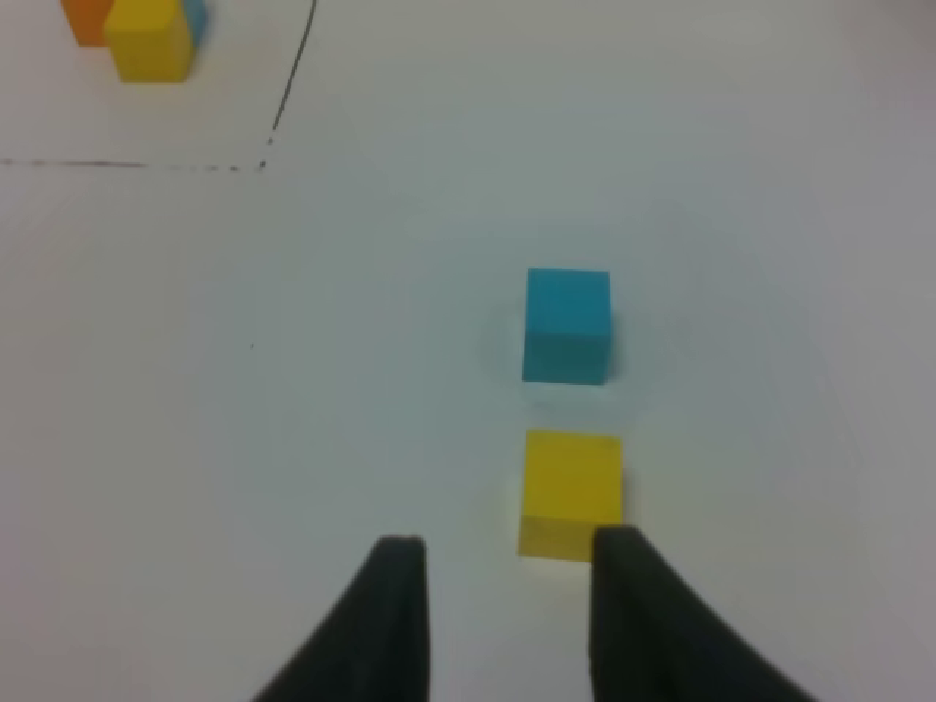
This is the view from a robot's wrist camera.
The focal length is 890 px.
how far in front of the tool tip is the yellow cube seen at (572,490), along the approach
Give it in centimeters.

I'd say 20.5 cm.

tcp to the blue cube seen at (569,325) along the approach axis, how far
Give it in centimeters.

27.6 cm along the approach axis.

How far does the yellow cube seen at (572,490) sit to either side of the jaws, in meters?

Maybe 0.044 m right.

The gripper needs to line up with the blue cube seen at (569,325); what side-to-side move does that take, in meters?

0.051 m right.

